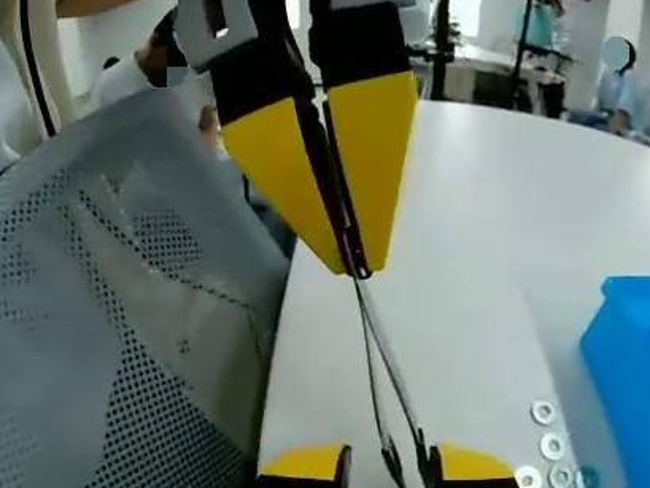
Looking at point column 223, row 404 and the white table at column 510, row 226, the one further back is the white table at column 510, row 226.
